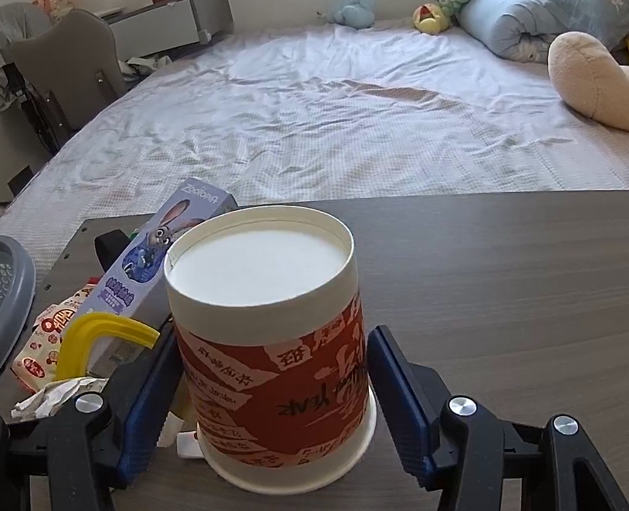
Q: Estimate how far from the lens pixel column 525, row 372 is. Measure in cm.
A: 19.0 cm.
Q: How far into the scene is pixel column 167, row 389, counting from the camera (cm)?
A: 9.5 cm.
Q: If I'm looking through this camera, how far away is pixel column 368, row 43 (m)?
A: 1.105 m.
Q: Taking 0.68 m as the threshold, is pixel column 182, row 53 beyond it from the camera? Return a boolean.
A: True
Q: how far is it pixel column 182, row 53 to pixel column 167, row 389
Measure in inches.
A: 61.6 in.
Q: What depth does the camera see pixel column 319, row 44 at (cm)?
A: 113.7 cm.
